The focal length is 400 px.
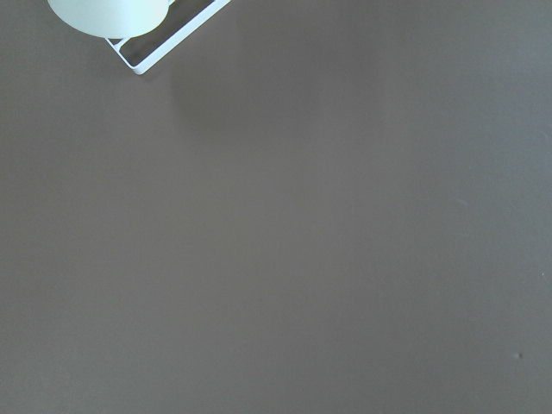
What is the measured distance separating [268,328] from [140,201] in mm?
152

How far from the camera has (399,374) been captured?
0.331 meters

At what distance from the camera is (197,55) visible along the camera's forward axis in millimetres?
344

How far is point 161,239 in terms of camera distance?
33.9 centimetres

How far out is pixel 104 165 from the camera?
34.2cm

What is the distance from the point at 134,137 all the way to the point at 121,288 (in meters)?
0.128

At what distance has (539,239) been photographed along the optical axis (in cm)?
33.4

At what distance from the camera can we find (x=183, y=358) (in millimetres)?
334

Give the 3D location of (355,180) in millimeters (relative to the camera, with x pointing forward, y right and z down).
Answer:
(338, 67, -24)

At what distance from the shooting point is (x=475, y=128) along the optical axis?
1.111 ft

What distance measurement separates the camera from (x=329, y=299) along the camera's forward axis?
1.098 ft

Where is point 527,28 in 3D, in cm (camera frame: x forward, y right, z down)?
(34.1, 21.5, -15.5)

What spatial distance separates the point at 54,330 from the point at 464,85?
0.404 meters

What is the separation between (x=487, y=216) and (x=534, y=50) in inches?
5.86

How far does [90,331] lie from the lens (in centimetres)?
33.6

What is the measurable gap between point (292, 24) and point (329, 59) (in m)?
0.043

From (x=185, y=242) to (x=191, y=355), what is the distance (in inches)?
3.71

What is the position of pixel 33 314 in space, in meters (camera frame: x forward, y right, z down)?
(0.338, -0.205, 0.089)
